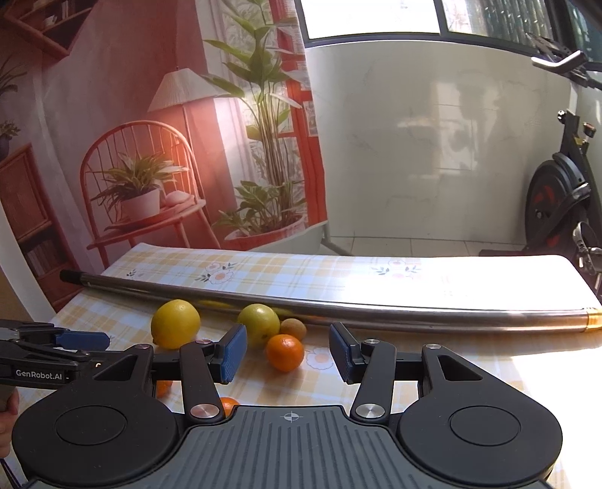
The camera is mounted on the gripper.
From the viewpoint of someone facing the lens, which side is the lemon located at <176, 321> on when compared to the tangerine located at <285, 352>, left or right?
right
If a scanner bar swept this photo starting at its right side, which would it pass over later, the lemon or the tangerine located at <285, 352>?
the lemon
